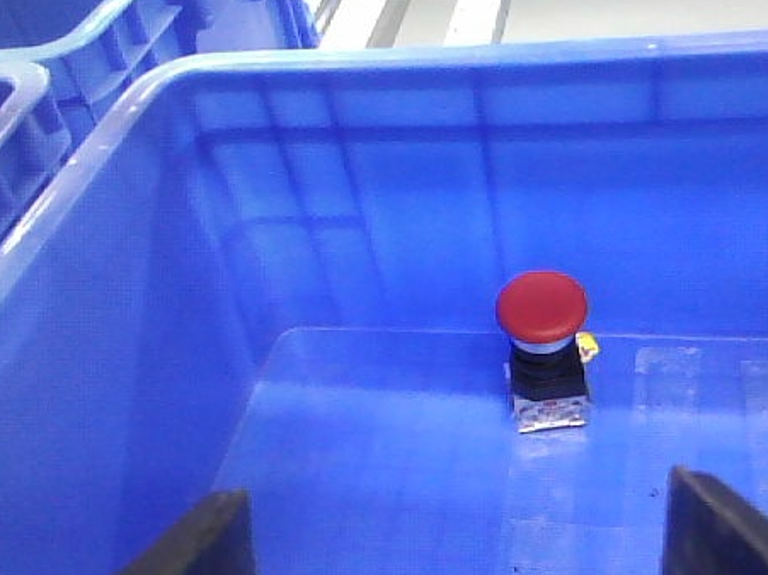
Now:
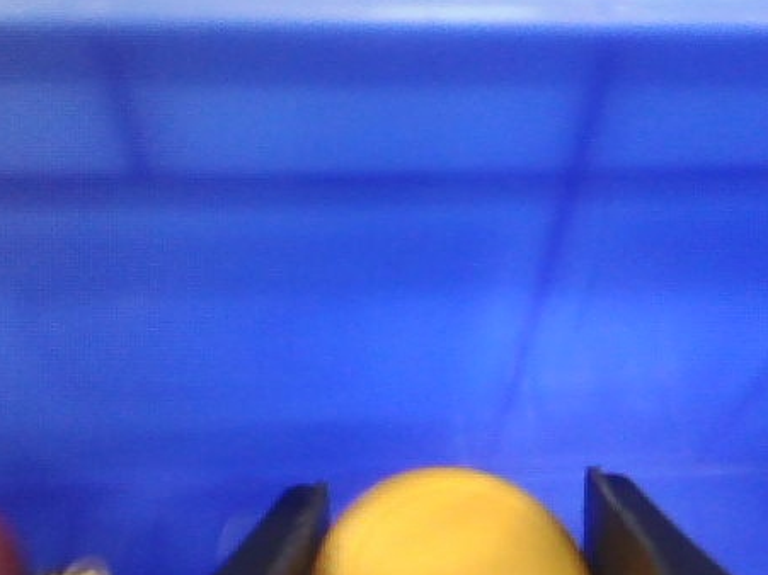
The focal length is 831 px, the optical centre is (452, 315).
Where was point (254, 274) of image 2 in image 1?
[686, 175]
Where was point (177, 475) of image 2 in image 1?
[614, 319]
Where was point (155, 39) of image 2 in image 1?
[675, 64]
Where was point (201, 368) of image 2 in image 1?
[648, 235]
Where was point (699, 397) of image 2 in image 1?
out of view
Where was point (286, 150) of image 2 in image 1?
[714, 109]
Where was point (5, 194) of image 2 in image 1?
[597, 134]
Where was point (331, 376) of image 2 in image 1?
[711, 244]
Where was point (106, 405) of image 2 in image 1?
[596, 260]
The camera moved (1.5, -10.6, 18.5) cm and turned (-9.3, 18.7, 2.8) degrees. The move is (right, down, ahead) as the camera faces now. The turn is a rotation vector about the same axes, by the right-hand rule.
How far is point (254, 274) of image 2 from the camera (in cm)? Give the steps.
In image 1: (686, 175)
Lens distortion: small
Corrected for the turn = (686, 175) rotated by (9.3, -18.7, -2.8) degrees = (402, 33)
Parallax in y = 33 - 274 = -241 px
Pixels from centre = 33 - 315 = -282 px
Depth = (focal length * move down - pixels from centre * move ahead) / parallax = (831 * (-10.6) - (-282) * 18.5) / (-241) = (-8808.6 - (-5217)) / (-241) = -3591.6 / (-241) = 14.9 cm
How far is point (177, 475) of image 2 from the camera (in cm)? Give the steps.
In image 1: (614, 319)
Lens distortion: small
Corrected for the turn = (614, 319) rotated by (9.3, -18.7, -2.8) degrees = (337, 181)
Parallax in y = 181 - 475 = -294 px
Pixels from centre = 181 - 315 = -134 px
Depth = (focal length * move down - pixels from centre * move ahead) / parallax = (831 * (-10.6) - (-134) * 18.5) / (-294) = (-8808.6 - (-2479)) / (-294) = -6329.6 / (-294) = 21.5 cm
